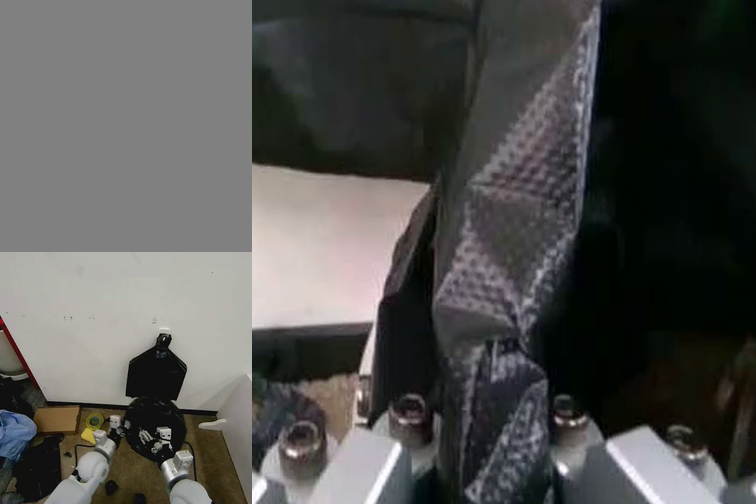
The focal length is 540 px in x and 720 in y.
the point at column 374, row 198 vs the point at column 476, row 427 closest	point at column 476, row 427
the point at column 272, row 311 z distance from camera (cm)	46.0
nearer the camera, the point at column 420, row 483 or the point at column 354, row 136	point at column 420, row 483
